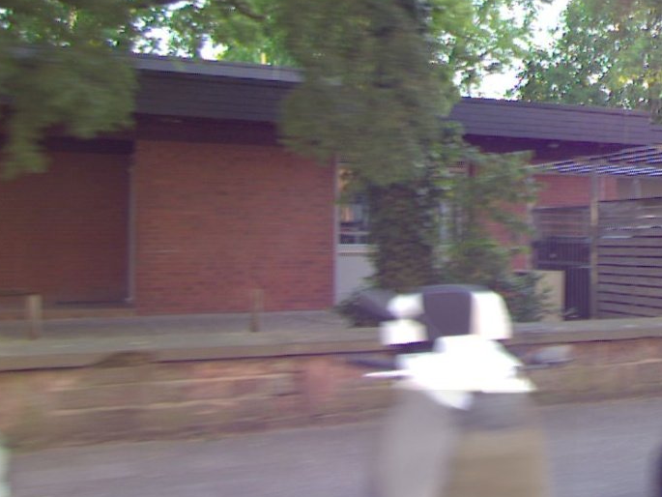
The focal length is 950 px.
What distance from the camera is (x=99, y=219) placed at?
19909 millimetres

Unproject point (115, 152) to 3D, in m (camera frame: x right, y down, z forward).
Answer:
(-4.00, -1.80, 19.96)

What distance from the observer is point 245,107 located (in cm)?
1671

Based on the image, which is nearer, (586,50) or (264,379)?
(264,379)

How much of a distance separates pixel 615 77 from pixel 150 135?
27.6 meters

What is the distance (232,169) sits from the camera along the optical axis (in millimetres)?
17526

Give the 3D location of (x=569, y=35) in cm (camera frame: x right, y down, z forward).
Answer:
(1169, -1021, 4593)

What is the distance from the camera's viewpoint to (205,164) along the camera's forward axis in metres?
17.4

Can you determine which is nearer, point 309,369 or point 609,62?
point 309,369

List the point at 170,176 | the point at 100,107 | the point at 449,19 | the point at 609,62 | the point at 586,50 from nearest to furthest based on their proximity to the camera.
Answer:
the point at 100,107
the point at 449,19
the point at 170,176
the point at 609,62
the point at 586,50

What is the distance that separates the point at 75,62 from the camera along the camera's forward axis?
8.01m

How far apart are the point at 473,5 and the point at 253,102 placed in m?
5.08

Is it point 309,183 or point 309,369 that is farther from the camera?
point 309,183

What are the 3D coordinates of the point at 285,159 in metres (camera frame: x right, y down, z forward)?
(-0.75, -1.54, 17.76)

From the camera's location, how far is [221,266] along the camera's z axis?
57.4 ft

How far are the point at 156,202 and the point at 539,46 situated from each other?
36.7 meters

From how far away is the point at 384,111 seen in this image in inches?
354

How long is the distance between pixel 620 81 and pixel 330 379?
118 feet

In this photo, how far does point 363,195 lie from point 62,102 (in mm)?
4217

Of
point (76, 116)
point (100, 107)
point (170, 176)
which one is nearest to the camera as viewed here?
point (76, 116)

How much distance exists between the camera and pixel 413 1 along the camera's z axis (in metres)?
11.2

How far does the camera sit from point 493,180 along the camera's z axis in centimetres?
1048

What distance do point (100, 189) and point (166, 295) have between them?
3601mm
